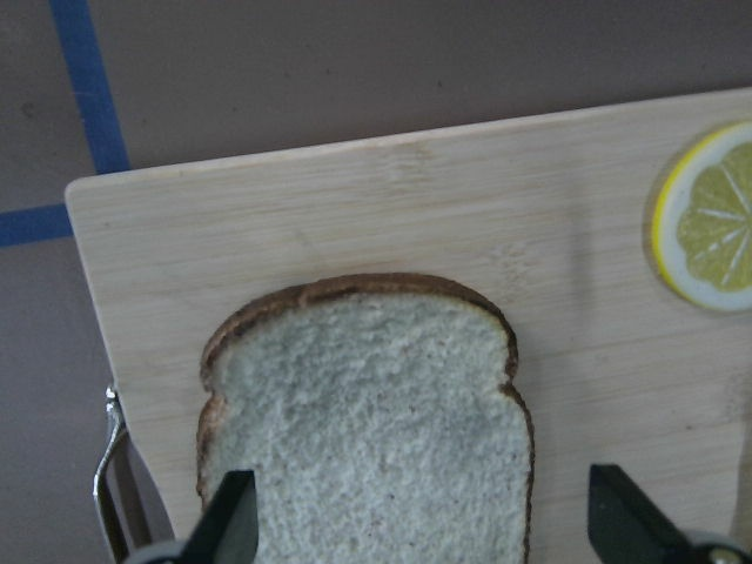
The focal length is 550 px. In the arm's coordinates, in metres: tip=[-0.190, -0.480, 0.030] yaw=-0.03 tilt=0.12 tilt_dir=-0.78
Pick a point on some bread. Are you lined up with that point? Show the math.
Bread: pixel (371, 408)
Where the gripper would land: (415, 467)
Gap right in the picture ≈ -0.013 m
Gap up in the picture ≈ 0.020 m
Picture right, in the arm's axes = (cos(yaw), sin(yaw)) = (cos(-0.03), sin(-0.03)) = (1.000, -0.030)
Picture up, in the arm's axes = (-sin(yaw), cos(yaw)) = (0.030, 1.000)
Move = gap right × picture right + gap up × picture up = -0.013 × (1.000, -0.030) + 0.020 × (0.030, 1.000) = (-0.012, 0.020) m
Goal = tip + move = (-0.190, -0.480) + (-0.012, 0.020) = (-0.202, -0.460) m
Length of the move = √((-0.012)² + 0.020²) = 0.023 m
Lined up (within 0.02 m)? 0.023 ≥ 0.02, so no
